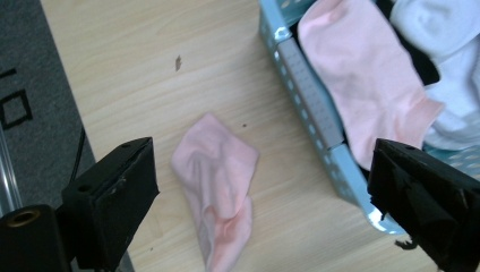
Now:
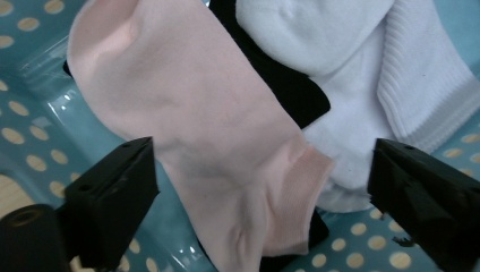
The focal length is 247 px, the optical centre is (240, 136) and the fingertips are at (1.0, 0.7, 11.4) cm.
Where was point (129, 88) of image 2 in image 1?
[327, 43]
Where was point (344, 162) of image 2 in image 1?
[447, 114]
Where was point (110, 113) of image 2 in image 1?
[314, 54]
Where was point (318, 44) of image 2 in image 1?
[440, 38]
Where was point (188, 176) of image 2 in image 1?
[348, 98]
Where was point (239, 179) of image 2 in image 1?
[382, 103]
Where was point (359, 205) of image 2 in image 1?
[455, 146]
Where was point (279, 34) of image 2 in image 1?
[416, 29]
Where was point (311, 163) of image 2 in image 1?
[427, 105]
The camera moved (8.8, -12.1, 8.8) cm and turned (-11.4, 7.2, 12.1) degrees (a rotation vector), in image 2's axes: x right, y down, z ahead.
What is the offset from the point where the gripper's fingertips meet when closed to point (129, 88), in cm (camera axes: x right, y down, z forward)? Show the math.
In image 1: (327, 43)
Lens distortion: small
Without the rotation = (327, 43) rotated by (11.4, -7.2, -12.1) degrees = (273, -29)
Shift in x = 273 - 129 = 144 px
Pixels from centre = 273 - 240 = 33 px
Depth = (focal length · move right - pixels from centre · move ahead) / shift = (247 · 8.8 - 33 · 8.8) / 144 = (2173.6 - 290.4) / 144 = 1883.2 / 144 = 13.1 cm
Right of the camera = (x - centre x) · depth / focal length = (129 - 240) · 13.1 / 247 = -5.9 cm
Down from the camera = (y - centre y) · depth / focal length = (88 - 136) · 13.1 / 247 = -2.5 cm
Offset = (right, down, depth) - fingertips = (-5.9, -2.5, 13.1) - (1.0, 0.7, 11.4) = (-6.9, -3.2, 1.7) cm
Is that point where the fingertips would close? no
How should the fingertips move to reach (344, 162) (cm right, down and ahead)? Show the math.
In image 1: (447, 114)
Lens distortion: small
Without the rotation = (447, 114) rotated by (11.4, -7.2, -12.1) degrees = (395, 29)
Shift in y = 29 - 162 = -133 px
Pixels from centre = 29 - 136 = -107 px
Depth = (focal length · move down - pixels from centre · move ahead) / shift = (247 · (-12.1) - (-107) · 8.8) / (-133) = (-2988.7 - (-941.6)) / (-133) = -2047.1 / (-133) = 15.4 cm
Right of the camera = (x - centre x) · depth / focal length = (344 - 240) · 15.4 / 247 = 6.5 cm
Down from the camera = (y - centre y) · depth / focal length = (162 - 136) · 15.4 / 247 = 1.6 cm
Offset = (right, down, depth) - fingertips = (6.5, 1.6, 15.4) - (1.0, 0.7, 11.4) = (5.5, 0.9, 4.0) cm
Is that point where the fingertips would close? no
